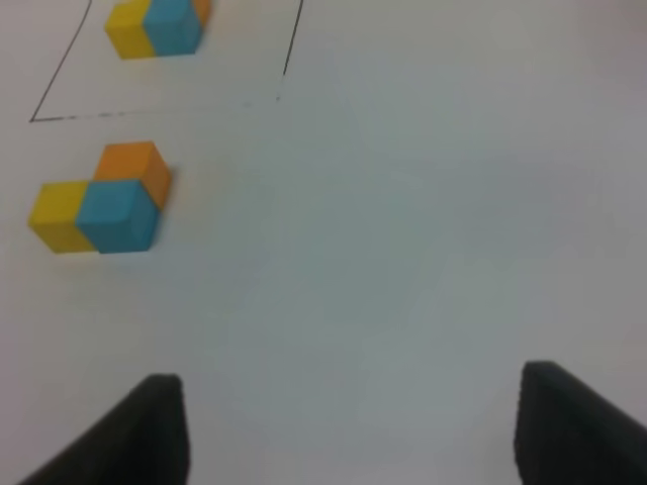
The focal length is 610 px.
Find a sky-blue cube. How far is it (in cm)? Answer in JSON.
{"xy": [117, 216], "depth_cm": 43.8}
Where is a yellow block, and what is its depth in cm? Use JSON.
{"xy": [59, 201], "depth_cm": 45.6}
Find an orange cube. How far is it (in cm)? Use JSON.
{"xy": [124, 161], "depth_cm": 47.4}
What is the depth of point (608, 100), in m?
0.494
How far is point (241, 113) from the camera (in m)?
0.549
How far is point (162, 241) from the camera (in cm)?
46.9
